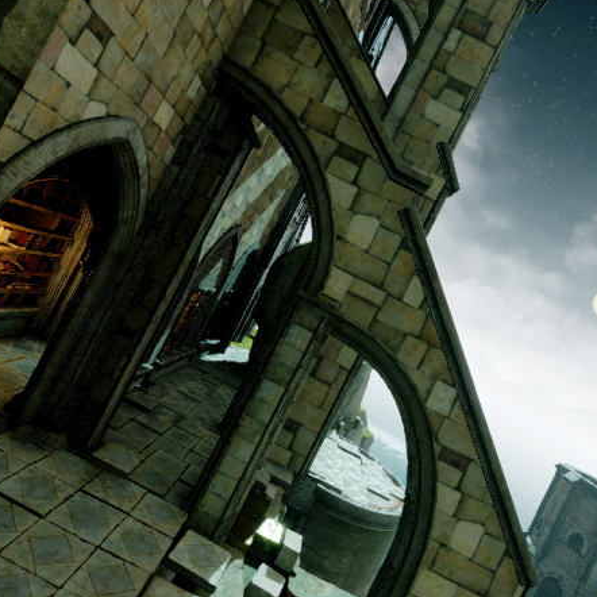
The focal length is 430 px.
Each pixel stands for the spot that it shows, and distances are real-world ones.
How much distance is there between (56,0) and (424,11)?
21231mm

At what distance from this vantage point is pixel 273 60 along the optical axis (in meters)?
8.05

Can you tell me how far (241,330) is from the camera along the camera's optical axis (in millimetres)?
25615

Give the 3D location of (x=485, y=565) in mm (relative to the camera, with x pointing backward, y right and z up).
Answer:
(-7821, 3448, -4876)

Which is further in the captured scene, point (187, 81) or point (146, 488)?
point (146, 488)

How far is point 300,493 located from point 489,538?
5691 mm

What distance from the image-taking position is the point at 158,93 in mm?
6819

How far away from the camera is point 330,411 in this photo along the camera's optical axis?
12.1m

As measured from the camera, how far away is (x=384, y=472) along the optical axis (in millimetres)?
16593

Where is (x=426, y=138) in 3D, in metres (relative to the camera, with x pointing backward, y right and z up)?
(-11.99, 3.68, 4.58)

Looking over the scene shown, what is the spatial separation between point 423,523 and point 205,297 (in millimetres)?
10116

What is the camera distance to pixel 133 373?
8.98 m

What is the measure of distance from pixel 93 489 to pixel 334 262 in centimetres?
568

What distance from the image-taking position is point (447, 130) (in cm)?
1195

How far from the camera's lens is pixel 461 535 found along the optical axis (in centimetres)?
785

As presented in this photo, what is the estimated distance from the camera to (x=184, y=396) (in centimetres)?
1384

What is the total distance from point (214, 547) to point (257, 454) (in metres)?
1.66

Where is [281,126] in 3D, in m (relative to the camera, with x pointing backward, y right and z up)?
(-8.08, -0.29, 3.24)

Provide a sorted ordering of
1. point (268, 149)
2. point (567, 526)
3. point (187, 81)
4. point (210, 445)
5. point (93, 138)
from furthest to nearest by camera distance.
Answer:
point (567, 526) > point (268, 149) > point (210, 445) > point (187, 81) > point (93, 138)

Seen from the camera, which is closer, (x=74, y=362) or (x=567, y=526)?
(x=74, y=362)

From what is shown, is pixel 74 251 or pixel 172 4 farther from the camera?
pixel 74 251

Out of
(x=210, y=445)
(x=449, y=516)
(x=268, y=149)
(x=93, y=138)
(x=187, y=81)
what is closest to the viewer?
(x=93, y=138)

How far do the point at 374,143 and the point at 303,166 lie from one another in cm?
139
